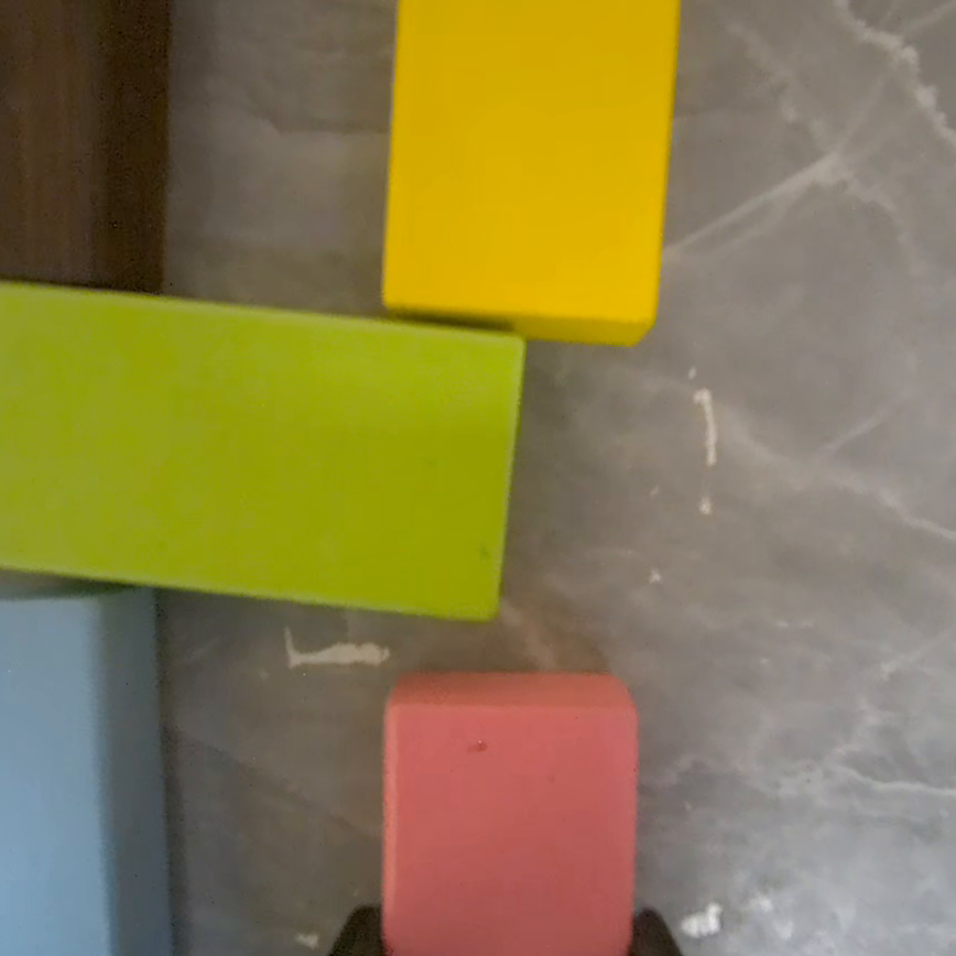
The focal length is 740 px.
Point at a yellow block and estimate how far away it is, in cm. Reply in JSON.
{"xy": [532, 105], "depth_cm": 7.8}
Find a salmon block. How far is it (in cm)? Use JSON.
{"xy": [510, 799], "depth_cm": 8.2}
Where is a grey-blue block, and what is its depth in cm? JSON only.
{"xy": [20, 854], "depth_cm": 8.6}
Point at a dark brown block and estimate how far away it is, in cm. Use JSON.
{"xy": [9, 88], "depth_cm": 8.0}
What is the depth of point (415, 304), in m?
0.081
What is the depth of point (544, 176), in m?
0.079
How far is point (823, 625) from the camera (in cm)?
9.5
